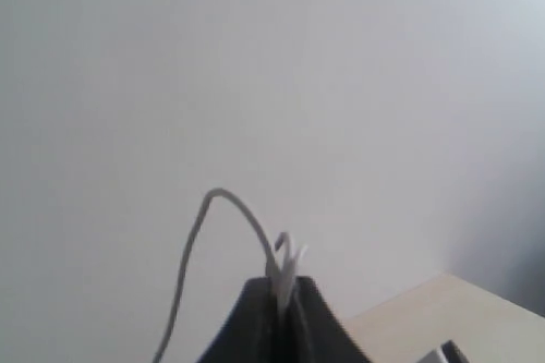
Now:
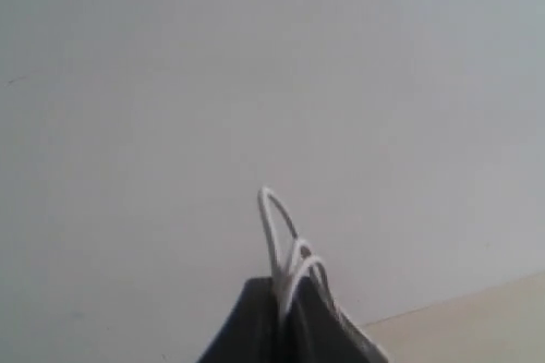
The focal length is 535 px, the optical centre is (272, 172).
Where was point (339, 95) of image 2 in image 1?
[156, 158]
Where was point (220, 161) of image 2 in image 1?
[29, 237]
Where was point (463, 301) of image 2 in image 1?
hidden
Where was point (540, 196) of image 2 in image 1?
[362, 236]
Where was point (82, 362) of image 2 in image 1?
out of view
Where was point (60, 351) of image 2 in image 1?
out of view
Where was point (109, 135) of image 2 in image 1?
out of view
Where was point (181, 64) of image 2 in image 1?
out of view
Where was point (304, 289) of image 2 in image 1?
on the gripper
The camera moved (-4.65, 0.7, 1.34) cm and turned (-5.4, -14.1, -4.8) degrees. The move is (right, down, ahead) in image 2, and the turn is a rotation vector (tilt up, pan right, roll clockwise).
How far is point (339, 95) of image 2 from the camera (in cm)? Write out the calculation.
Same point in image 1: (156, 158)
Lens distortion: small
Corrected for the turn = (156, 158) rotated by (5.4, 14.1, 4.8) degrees = (293, 104)
Shift in x = 293 - 339 = -46 px
Pixels from centre = 293 - 272 = 21 px
Depth = (focal length · move right - pixels from centre · move ahead) / shift = (535 · (-4.65) - 21 · 1.34) / (-46) = (-2487.75 - 28.14) / (-46) = -2515.89 / (-46) = 54.7 cm
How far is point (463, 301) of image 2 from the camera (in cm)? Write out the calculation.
Same point in image 1: hidden, so can't triangulate
Estimated depth ≈ 76.8 cm
